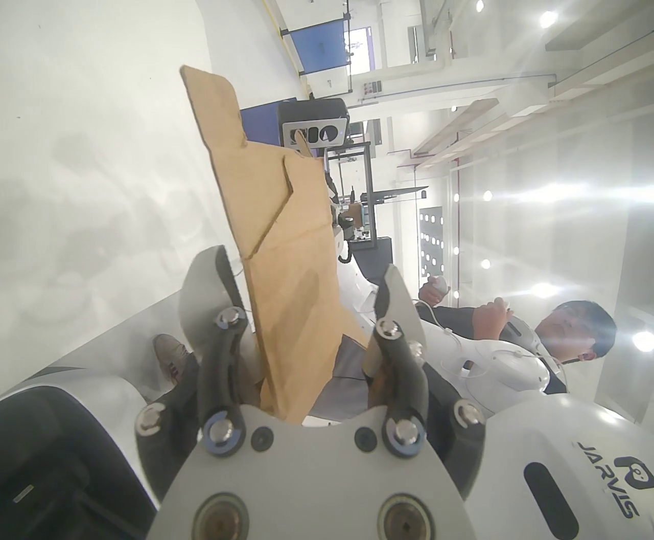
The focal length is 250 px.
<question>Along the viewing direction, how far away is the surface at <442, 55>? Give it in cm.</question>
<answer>466.7 cm</answer>
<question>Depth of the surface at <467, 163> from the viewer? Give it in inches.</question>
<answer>257.9 in</answer>
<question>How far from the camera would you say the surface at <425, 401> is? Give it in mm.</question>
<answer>72 mm</answer>
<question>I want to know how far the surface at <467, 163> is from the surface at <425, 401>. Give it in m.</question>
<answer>8.207 m</answer>
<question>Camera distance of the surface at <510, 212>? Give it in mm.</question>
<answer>5253 mm</answer>
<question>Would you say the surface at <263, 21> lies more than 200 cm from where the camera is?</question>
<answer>yes</answer>
